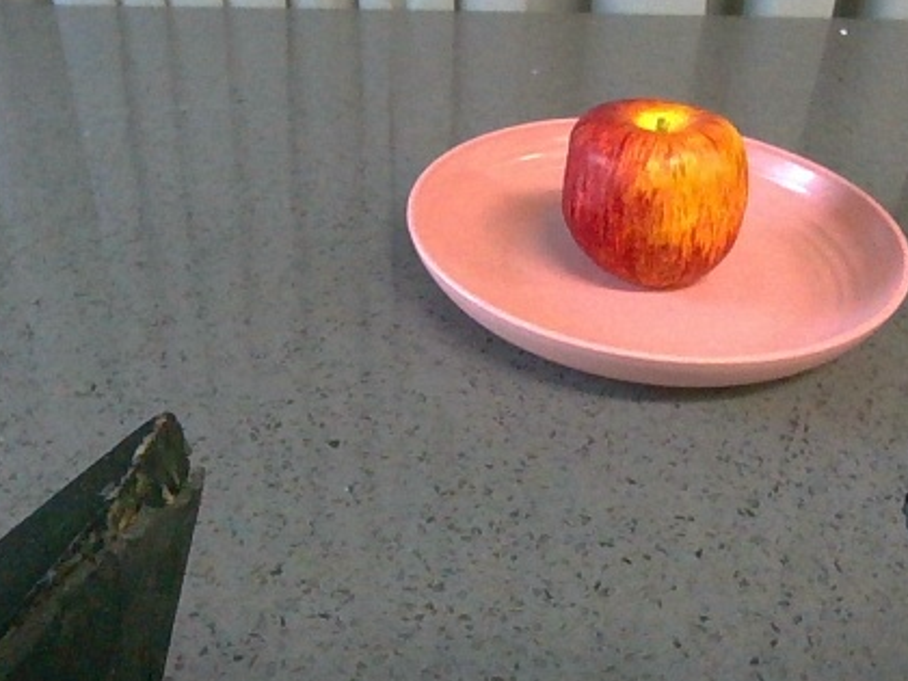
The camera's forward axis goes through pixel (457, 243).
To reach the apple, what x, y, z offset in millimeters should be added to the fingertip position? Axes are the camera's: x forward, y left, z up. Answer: (191, -58, 36)
